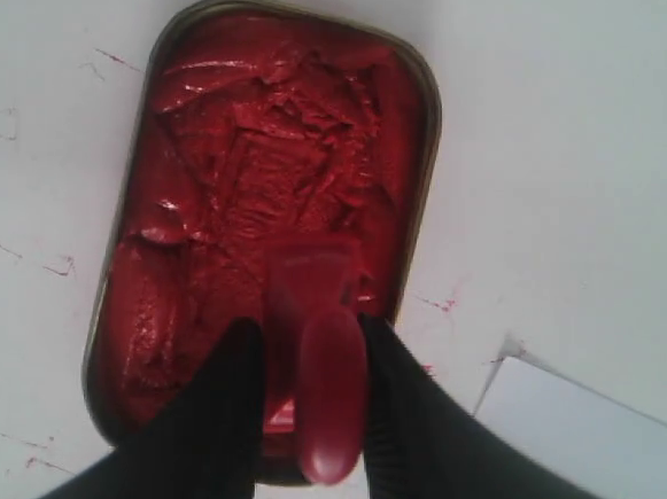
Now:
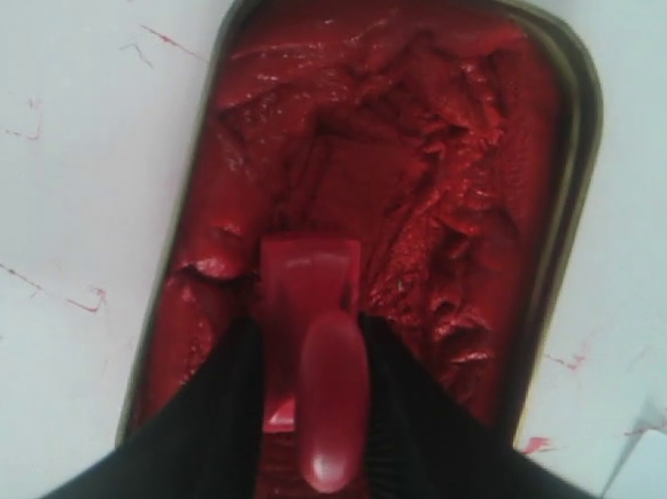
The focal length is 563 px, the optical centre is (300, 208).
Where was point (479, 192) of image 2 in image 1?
[362, 173]
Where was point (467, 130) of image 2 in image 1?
[352, 126]
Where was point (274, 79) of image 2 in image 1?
[199, 89]
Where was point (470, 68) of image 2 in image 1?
[352, 78]
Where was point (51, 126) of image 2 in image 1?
[25, 129]
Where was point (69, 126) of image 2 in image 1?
[40, 129]
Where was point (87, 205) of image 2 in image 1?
[56, 191]
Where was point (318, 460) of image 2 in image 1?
moved
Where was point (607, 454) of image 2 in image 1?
[477, 378]
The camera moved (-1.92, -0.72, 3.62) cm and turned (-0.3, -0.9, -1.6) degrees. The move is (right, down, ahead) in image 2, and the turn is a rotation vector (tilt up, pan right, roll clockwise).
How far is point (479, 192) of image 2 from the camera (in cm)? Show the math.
In image 1: (362, 173)
Lens distortion: small
Without the rotation = (362, 173) rotated by (0.3, 0.9, 1.6) degrees = (372, 172)
Disparity in x = 372 − 479 = -107 px
Pixels from centre = 372 − 300 = 72 px
Depth = (focal length × move right − pixels from centre × move ahead) / disparity = (563 × (-1.92) − 72 × 3.62) / (-107) = (-1080.96 − 260.64) / (-107) = -1341.6 / (-107) = 12.5 cm
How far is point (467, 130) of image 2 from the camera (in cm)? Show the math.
In image 1: (352, 126)
Lens distortion: small
Without the rotation = (352, 126) rotated by (0.3, 0.9, 1.6) degrees = (363, 124)
Disparity in x = 363 − 467 = -104 px
Pixels from centre = 363 − 300 = 63 px
Depth = (focal length × move right − pixels from centre × move ahead) / disparity = (563 × (-1.92) − 63 × 3.62) / (-104) = (-1080.96 − 228.06) / (-104) = -1309.02 / (-104) = 12.6 cm
